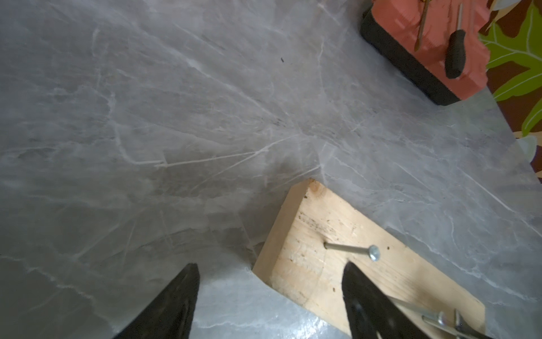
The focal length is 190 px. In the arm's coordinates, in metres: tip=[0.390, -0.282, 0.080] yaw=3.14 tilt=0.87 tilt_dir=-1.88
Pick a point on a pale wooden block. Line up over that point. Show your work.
Pale wooden block: at (296, 266)
Going straight down, the gripper lands at: (242, 262)
Gap right in the image ≈ 0.029 m
Gap up in the image ≈ -0.001 m
Image right, in the arm's axes = (cos(yaw), sin(yaw)) = (cos(3.14), sin(3.14)) = (-1.000, 0.002)
Image up, in the arm's axes = (-sin(yaw), cos(yaw)) = (-0.002, -1.000)
Move = gap right × image right + gap up × image up = 0.029 × (-1.000, 0.002) + (-0.001) × (-0.002, -1.000) = (-0.029, 0.001) m
Goal = tip + move = (0.390, -0.282) + (-0.029, 0.001) = (0.361, -0.281) m
Distance to move = √((-0.029)² + 0.001²) = 0.029 m
Lined up already (within 0.02 m)? 0.029 ≥ 0.02, so no
